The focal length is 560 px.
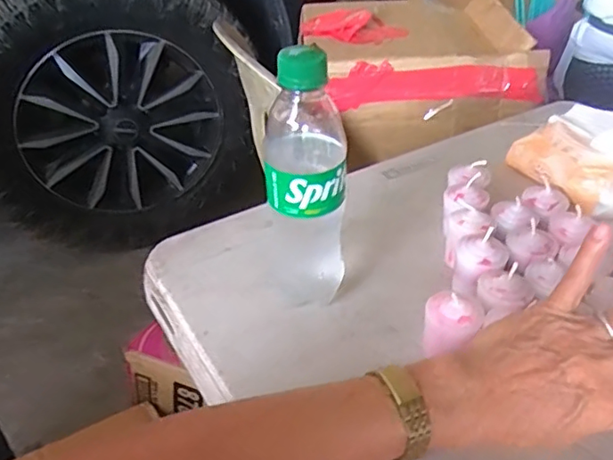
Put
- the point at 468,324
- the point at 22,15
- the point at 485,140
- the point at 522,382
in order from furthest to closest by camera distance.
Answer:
1. the point at 22,15
2. the point at 485,140
3. the point at 468,324
4. the point at 522,382

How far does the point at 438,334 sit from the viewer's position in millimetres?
375

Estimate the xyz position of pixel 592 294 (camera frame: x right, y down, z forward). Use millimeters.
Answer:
(200, 45, 389)

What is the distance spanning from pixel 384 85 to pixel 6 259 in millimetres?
1413

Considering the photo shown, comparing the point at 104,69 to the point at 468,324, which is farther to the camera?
the point at 104,69

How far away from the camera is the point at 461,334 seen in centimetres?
36.7

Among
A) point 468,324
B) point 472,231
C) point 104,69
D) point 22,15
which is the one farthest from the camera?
point 104,69

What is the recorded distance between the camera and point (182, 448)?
0.261 m

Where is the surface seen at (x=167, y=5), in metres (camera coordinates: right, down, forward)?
(-0.324, -0.522, 1.324)

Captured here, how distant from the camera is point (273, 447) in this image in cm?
27.1

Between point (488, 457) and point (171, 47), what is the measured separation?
1294 mm

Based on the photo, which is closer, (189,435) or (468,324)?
(189,435)

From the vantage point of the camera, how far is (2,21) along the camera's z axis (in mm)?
1207

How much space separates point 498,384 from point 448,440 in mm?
43

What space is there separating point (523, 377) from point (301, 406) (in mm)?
129

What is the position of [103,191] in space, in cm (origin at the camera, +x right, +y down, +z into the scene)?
(-56.5, -10.8, 159.3)

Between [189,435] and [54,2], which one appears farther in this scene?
[54,2]

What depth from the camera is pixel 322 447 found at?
27.9 cm

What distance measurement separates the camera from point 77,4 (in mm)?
1228

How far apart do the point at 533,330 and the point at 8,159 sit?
139.4 cm

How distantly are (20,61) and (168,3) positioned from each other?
35.3 centimetres

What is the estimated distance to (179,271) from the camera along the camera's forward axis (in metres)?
0.473

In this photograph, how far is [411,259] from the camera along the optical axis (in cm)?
47.9
